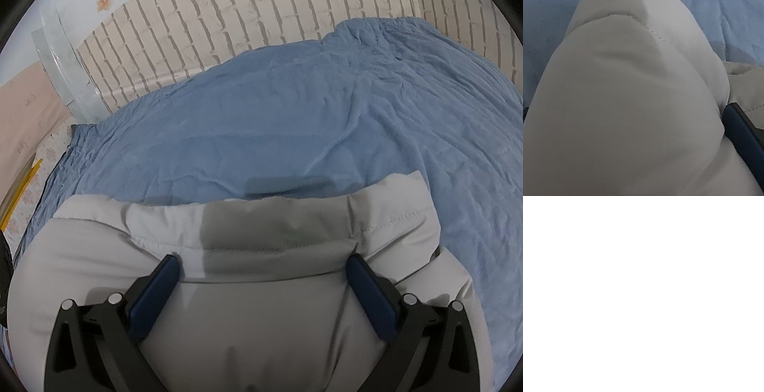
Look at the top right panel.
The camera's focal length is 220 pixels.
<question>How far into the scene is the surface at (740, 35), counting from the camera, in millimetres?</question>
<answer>357 millimetres</answer>
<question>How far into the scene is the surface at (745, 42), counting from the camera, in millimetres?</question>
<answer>358 millimetres</answer>
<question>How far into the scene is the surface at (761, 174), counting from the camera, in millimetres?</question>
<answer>75 millimetres</answer>
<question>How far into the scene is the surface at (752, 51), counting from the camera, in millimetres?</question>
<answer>358 millimetres</answer>
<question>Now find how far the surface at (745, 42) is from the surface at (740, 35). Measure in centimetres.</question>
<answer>1.7 centimetres</answer>
